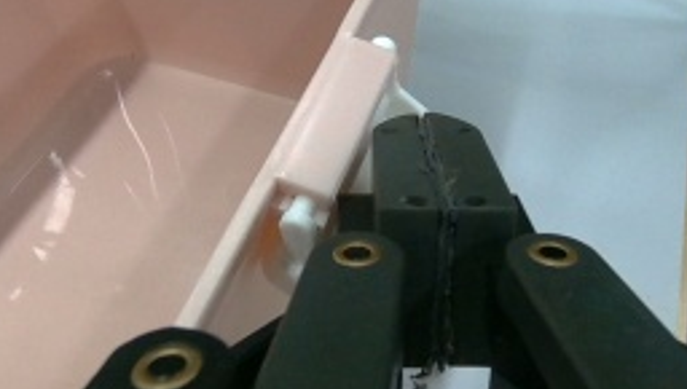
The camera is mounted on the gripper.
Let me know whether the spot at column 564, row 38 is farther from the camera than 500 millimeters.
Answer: no
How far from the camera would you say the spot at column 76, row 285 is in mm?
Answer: 214
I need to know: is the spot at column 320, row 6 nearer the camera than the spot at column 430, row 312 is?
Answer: no
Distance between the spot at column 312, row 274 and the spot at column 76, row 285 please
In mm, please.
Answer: 168
